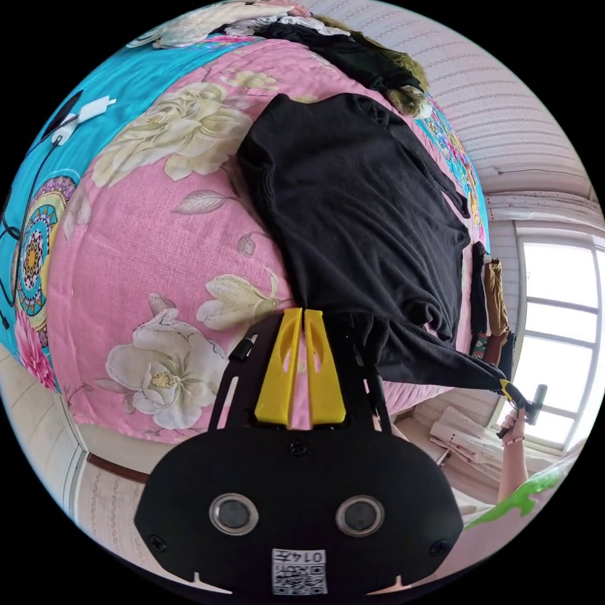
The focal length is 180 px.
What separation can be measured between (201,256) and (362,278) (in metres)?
0.160

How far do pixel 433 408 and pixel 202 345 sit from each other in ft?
7.183

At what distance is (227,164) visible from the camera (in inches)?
4.65

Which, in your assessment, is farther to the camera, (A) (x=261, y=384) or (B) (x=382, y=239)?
(B) (x=382, y=239)

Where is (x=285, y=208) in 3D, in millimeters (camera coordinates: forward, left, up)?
(146, 17, 90)

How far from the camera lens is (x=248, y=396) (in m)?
0.066

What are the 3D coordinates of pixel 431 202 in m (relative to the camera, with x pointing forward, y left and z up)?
(0.286, -0.280, 0.230)

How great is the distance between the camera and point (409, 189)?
23.8 centimetres

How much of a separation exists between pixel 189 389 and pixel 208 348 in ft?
0.148

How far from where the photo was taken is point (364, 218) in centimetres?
18.6

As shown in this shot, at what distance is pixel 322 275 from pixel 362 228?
3.29 inches

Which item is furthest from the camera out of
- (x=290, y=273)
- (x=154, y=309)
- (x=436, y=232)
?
(x=436, y=232)

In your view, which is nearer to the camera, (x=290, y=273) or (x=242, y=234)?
(x=242, y=234)

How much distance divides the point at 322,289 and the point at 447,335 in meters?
0.410

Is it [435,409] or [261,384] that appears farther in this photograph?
[435,409]

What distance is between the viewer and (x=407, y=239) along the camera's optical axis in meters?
0.239

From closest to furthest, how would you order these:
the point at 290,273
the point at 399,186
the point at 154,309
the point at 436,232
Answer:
the point at 154,309 < the point at 290,273 < the point at 399,186 < the point at 436,232

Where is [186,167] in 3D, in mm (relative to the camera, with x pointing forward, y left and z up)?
(100, 98, 118)

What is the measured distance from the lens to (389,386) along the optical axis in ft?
0.896

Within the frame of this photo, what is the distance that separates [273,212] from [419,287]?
255 mm

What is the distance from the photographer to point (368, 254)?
19.3cm

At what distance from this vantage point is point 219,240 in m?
0.121

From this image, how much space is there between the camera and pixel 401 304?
236mm
